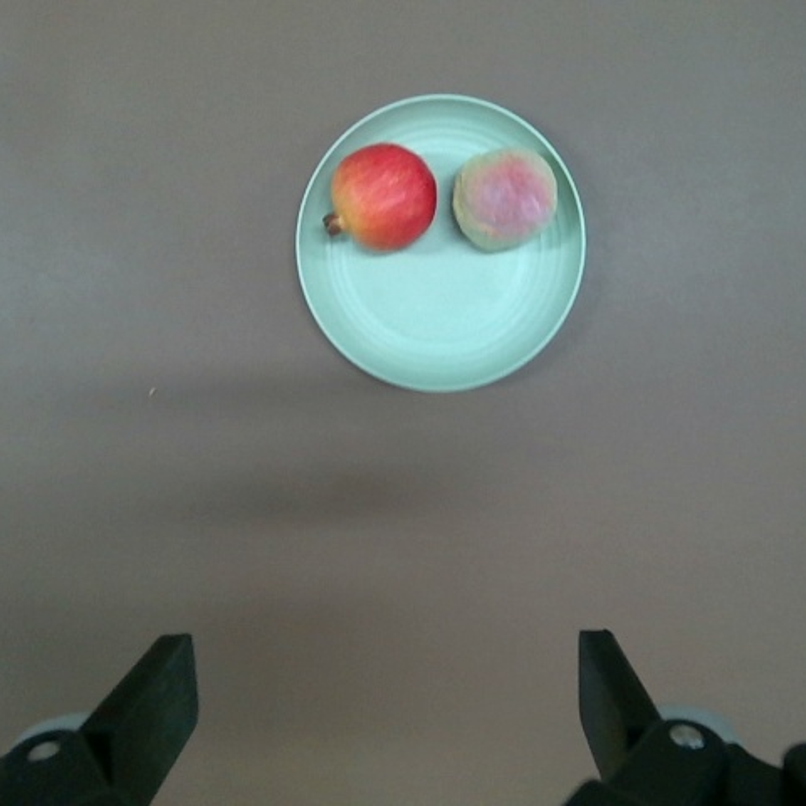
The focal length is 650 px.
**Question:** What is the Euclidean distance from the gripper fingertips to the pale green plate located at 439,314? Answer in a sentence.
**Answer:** The pale green plate located at 439,314 sits 393 millimetres from the gripper's fingertips.

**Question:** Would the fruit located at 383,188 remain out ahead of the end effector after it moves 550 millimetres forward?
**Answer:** No.

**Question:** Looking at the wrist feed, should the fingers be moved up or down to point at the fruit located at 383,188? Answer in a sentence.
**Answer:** Aiming the end effector at the fruit located at 383,188 requires, in the camera image, a move up.

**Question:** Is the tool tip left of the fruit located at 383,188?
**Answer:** No.

